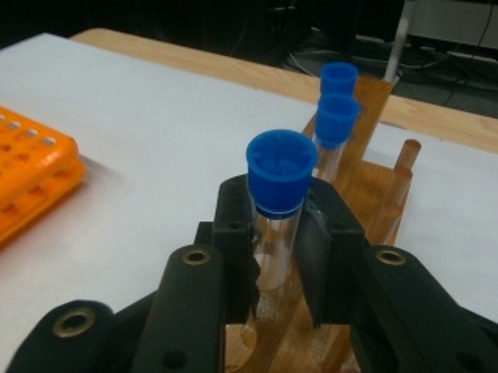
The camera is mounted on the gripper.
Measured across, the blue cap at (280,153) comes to 12 millimeters.
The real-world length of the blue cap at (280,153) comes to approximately 19 millimeters.
